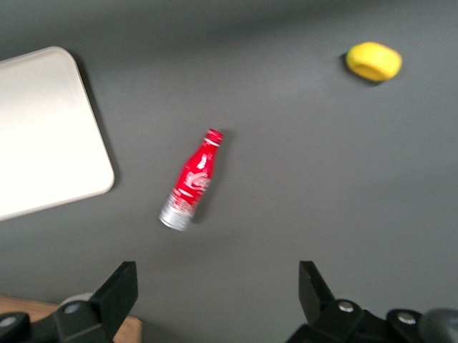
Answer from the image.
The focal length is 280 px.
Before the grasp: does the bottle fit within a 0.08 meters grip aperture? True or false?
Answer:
true
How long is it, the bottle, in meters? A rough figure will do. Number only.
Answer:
0.19
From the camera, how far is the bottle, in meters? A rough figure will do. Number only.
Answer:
0.49
